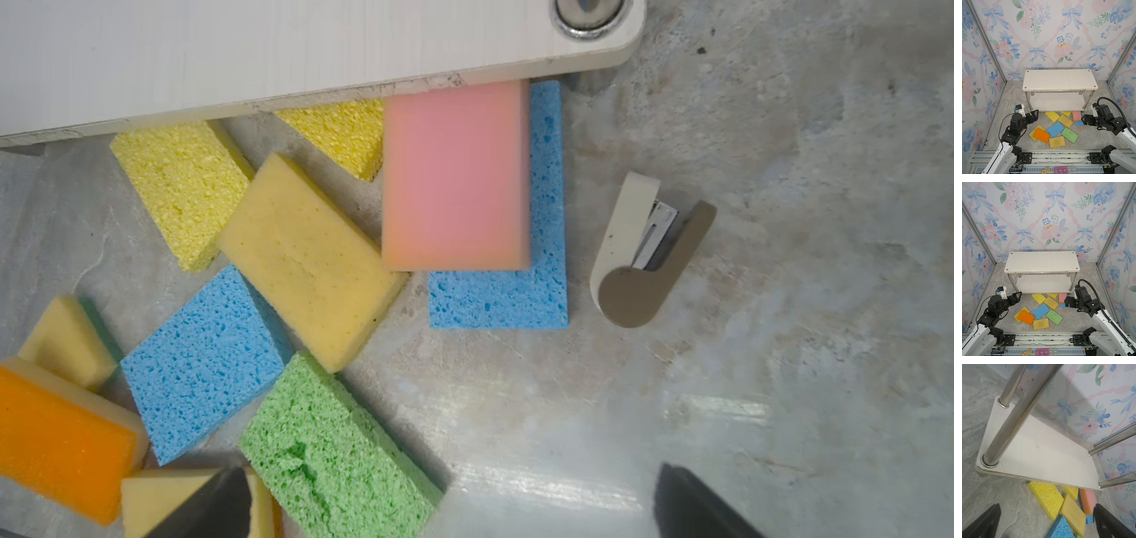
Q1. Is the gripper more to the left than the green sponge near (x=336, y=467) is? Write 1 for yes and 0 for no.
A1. 0

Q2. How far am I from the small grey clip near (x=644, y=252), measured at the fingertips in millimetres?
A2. 150 millimeters

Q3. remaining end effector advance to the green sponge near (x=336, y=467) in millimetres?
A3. 110 millimeters

